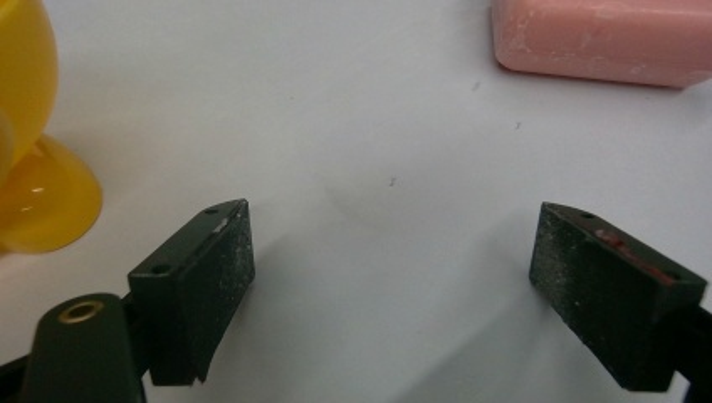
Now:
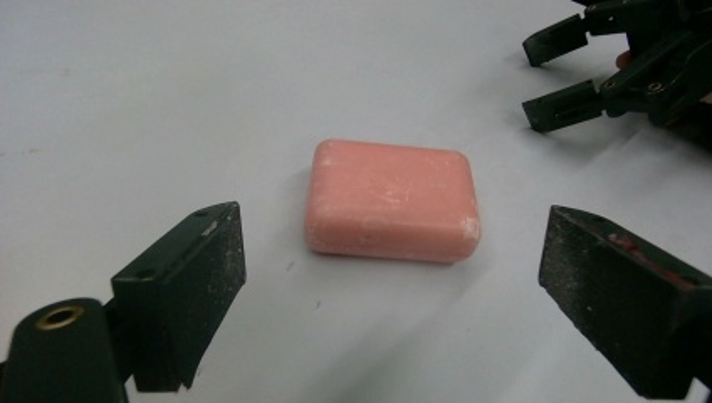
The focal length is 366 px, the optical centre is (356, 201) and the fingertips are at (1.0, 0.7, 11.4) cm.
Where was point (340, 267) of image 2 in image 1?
[535, 89]
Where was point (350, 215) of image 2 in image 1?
[579, 1]
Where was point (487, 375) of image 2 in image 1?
out of view
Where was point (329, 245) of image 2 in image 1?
[535, 53]
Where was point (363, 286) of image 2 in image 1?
[569, 108]
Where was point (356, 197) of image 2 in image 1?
out of view
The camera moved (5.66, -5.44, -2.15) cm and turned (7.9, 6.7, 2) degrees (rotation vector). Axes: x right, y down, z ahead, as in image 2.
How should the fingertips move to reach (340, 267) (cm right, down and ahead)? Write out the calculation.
In image 1: (535, 89)
Lens distortion: small
With the camera's turn undone = (535, 89) rotated by (-7.9, -6.7, -2) degrees = (477, 141)
Shift in x = 477 - 340 = 137 px
Pixels from centre = 477 - 356 = 121 px
Depth = (focal length × move right - pixels from centre × move ahead) / shift = (366 × 5.66 - 121 × (-2.15)) / 137 = (2071.56 - (-260.15)) / 137 = 2331.71 / 137 = 17.0 cm
Right of the camera = (x - centre x) × depth / focal length = (340 - 356) × 17.0 / 366 = -0.7 cm
Down from the camera = (y - centre y) × depth / focal length = (267 - 201) × 17.0 / 366 = 3.1 cm
From the fingertips = (right, down, depth) - fingertips = (-0.7, 3.1, 17.0) - (1.0, 0.7, 11.4) = (-1.7, 2.4, 5.6) cm
Would closing now pinch that exact spot? no
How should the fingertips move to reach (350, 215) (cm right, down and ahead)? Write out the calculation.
In image 1: (579, 1)
Lens distortion: small
With the camera's turn undone = (579, 1) rotated by (-7.9, -6.7, -2) degrees = (507, 66)
Shift in x = 507 - 350 = 157 px
Pixels from centre = 507 - 356 = 151 px
Depth = (focal length × move right - pixels from centre × move ahead) / shift = (366 × 5.66 - 151 × (-2.15)) / 157 = (2071.56 - (-324.65)) / 157 = 2396.21 / 157 = 15.3 cm
Right of the camera = (x - centre x) × depth / focal length = (350 - 356) × 15.3 / 366 = -0.3 cm
Down from the camera = (y - centre y) × depth / focal length = (215 - 201) × 15.3 / 366 = 0.6 cm
From the fingertips = (right, down, depth) - fingertips = (-0.3, 0.6, 15.3) - (1.0, 0.7, 11.4) = (-1.3, -0.1, 3.9) cm
Would closing now pinch that exact spot? no
